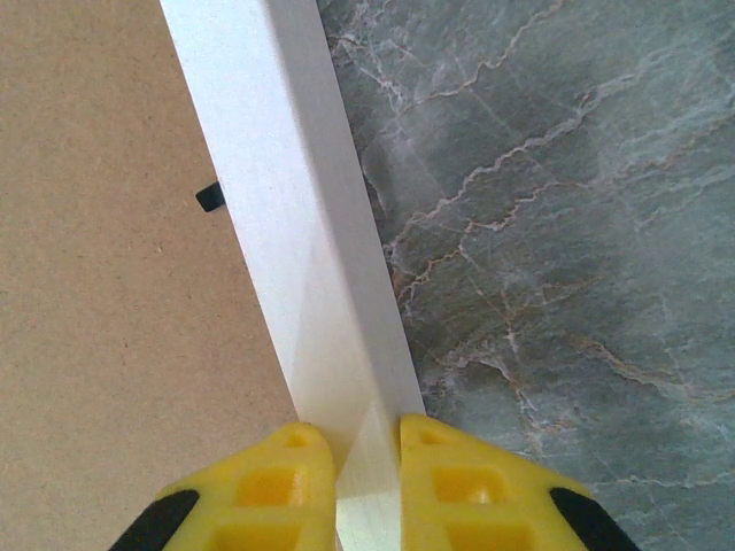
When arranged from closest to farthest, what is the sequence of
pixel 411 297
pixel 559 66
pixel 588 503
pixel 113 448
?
pixel 588 503 < pixel 559 66 < pixel 411 297 < pixel 113 448

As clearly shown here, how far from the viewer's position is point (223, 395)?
0.126 meters

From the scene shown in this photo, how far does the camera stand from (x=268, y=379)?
0.120 m

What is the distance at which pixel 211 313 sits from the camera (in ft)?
0.392

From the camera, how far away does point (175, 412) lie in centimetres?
13.3

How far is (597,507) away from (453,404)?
0.159 ft

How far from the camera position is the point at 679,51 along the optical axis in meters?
0.076

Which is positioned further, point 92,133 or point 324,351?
point 92,133

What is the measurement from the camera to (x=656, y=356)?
91mm

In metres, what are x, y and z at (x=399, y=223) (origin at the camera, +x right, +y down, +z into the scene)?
(0.006, -0.011, 0.099)

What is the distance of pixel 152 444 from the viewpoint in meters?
0.140

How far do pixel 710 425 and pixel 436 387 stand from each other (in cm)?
5.7

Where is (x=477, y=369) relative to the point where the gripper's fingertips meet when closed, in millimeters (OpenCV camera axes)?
(24, -13, 10)

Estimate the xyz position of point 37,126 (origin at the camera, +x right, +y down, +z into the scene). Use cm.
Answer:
(-8.9, -3.9, 11.9)

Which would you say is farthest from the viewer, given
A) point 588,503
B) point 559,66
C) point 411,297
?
point 411,297

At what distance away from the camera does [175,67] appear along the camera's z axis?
0.338 ft

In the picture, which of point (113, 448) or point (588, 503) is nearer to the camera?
point (588, 503)

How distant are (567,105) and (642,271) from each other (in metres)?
0.036

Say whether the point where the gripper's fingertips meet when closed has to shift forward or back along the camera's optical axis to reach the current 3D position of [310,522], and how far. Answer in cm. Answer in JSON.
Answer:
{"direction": "back", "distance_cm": 3.6}

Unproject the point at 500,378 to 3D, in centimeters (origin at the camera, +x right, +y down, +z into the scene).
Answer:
(2.9, 2.4, 10.2)

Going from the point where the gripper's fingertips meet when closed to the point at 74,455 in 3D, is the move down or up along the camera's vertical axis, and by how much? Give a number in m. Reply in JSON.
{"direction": "down", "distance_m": 0.028}

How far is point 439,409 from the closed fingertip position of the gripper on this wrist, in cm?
2.2

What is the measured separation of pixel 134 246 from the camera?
121mm

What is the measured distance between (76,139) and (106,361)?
0.065 metres

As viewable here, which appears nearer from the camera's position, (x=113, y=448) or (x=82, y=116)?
(x=82, y=116)

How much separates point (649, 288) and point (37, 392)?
0.182 m
